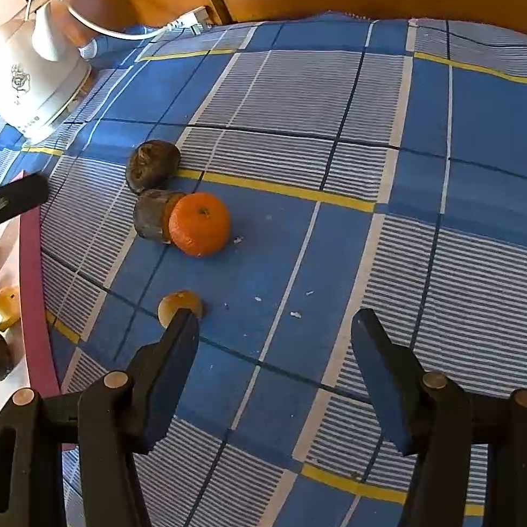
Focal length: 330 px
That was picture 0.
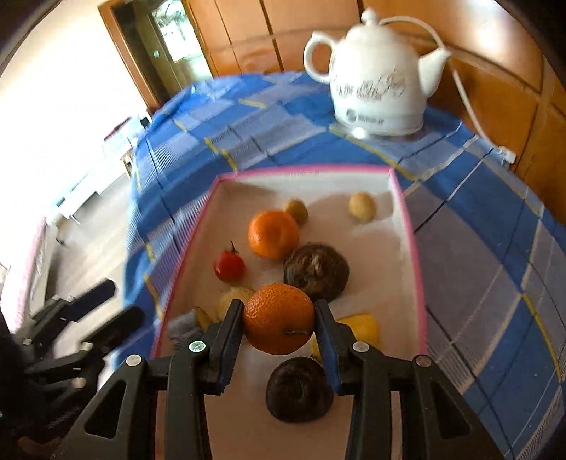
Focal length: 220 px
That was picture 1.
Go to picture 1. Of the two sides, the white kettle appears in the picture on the right.
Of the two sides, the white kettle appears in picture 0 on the left.
